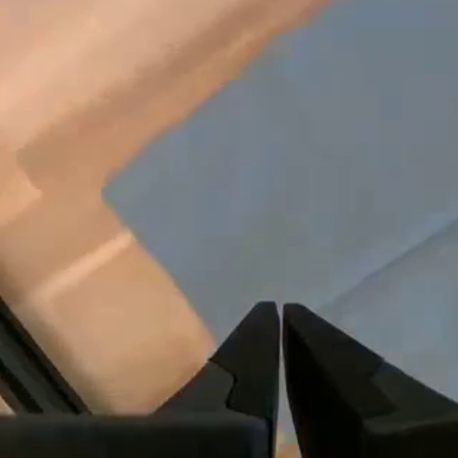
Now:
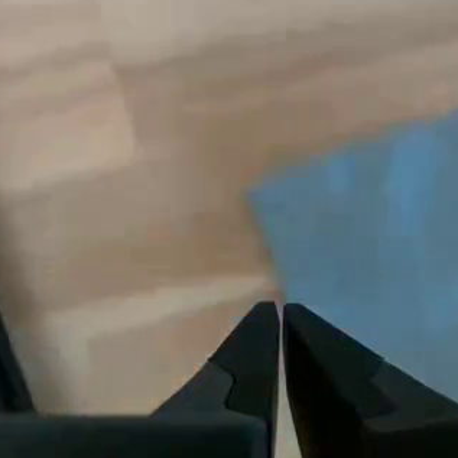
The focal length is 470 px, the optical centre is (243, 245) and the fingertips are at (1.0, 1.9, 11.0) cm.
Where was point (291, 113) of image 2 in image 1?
[115, 140]
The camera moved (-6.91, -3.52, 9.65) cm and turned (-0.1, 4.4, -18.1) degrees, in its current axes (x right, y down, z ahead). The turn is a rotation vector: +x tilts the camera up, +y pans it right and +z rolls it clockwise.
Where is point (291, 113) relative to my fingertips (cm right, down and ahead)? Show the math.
Same point in image 1: (115, 140)
Lens distortion: small
Corrected for the turn = (115, 140) rotated by (0.1, -4.4, 18.1) degrees = (116, 96)
Parallax in x = 116 - 291 = -175 px
Pixels from centre = 116 - 243 = -127 px
Depth = (focal length * move right - pixels from centre * move ahead) / parallax = (470 * (-6.91) - (-127) * 9.65) / (-175) = (-3247.7 - (-1225.55)) / (-175) = -2022.15 / (-175) = 11.6 cm
Right of the camera = (x - centre x) * depth / focal length = (291 - 243) * 11.6 / 470 = 1.2 cm
Down from the camera = (y - centre y) * depth / focal length = (113 - 245) * 11.6 / 470 = -3.3 cm
From the fingertips = (right, down, depth) - fingertips = (1.2, -3.3, 11.6) - (1.0, 1.9, 11.0) = (0.2, -5.2, 0.6) cm
Would closing now pinch that exact spot? no
